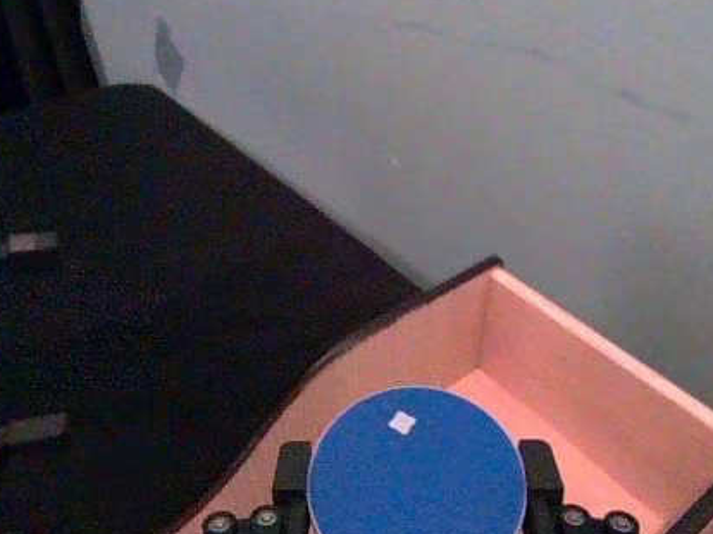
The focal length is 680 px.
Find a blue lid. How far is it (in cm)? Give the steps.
Pixel: (417, 486)
Endpoints: (307, 489), (524, 489)
Apparent span = 524 - 307 = 217 px
Actual span ≈ 4.5 cm
Depth = focal length · actual span / apparent span = 680 · 4.5 / 217 = 14.1 cm
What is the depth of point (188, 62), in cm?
63.7
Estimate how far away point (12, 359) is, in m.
0.409
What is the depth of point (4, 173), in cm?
58.1
